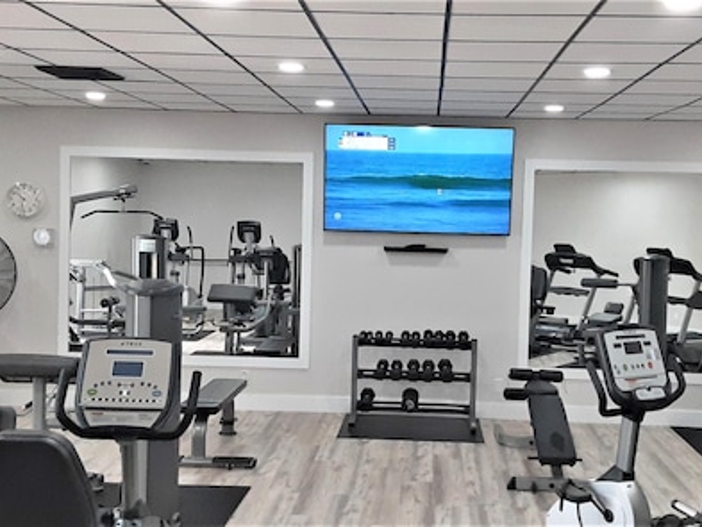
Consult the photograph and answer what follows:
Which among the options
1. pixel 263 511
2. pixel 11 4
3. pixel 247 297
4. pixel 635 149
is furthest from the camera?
pixel 247 297

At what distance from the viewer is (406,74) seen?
4.43 meters

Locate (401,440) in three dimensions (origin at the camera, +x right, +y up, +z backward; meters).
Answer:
(0.34, -1.18, -5.65)

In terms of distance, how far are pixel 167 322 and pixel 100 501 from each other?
1414 millimetres

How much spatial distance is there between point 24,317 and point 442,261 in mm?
3181

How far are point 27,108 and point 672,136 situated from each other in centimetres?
477

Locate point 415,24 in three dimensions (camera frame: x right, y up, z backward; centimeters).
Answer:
(25, 93, -327)

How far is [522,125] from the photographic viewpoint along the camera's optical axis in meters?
6.20

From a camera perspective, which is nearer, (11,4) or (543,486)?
(11,4)

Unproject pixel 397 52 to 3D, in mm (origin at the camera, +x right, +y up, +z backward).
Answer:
(212, 958, -3844)

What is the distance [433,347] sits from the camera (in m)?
6.09

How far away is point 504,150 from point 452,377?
1692 millimetres

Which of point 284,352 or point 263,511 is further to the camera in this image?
point 284,352

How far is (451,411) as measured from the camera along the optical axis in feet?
20.3

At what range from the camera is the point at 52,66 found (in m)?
4.61

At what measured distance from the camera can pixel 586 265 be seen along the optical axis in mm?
7029

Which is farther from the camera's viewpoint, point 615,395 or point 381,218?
point 381,218

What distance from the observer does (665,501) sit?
4448 mm

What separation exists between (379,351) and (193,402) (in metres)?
3.60

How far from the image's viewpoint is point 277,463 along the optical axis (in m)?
5.10

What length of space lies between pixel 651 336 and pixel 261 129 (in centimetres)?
361

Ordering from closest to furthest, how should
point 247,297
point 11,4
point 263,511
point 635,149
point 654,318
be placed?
point 11,4
point 263,511
point 654,318
point 635,149
point 247,297

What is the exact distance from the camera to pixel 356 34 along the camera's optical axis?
351 centimetres
